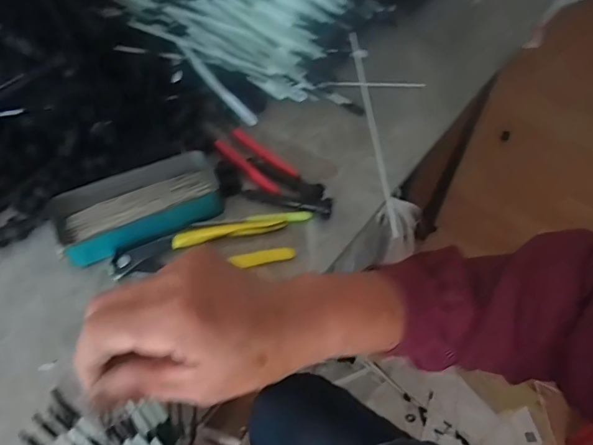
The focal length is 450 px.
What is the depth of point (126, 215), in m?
0.412
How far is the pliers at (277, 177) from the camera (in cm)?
47.1
